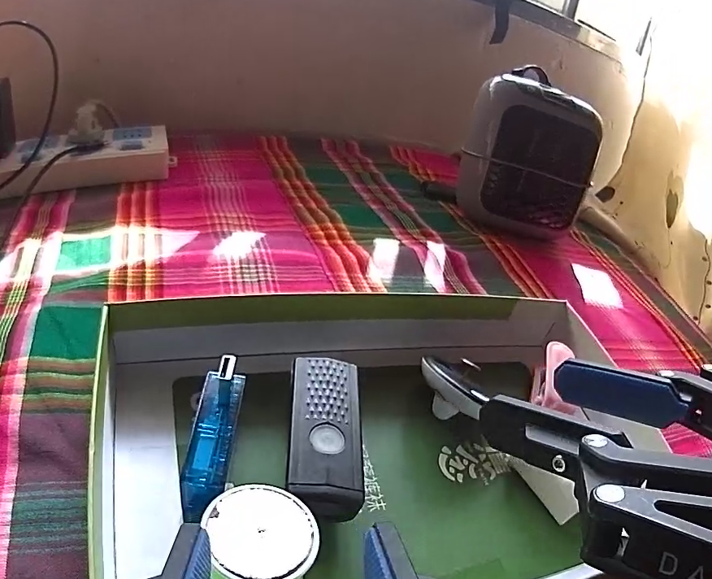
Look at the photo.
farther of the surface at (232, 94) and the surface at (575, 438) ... the surface at (232, 94)
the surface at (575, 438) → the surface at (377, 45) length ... 47 centimeters
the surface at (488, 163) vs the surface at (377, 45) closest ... the surface at (488, 163)
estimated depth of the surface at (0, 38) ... 36 centimeters
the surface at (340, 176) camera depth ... 45 centimeters
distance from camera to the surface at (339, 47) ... 49 centimeters
